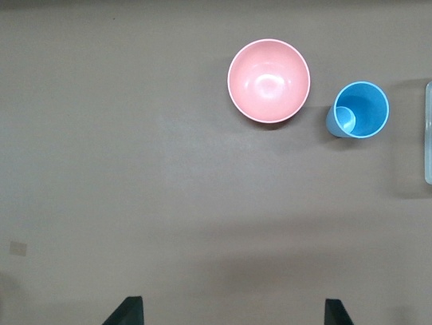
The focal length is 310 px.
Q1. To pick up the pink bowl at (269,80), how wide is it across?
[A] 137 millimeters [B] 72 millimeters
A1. [A]

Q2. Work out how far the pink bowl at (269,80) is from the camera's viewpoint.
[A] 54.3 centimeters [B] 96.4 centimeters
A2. [A]

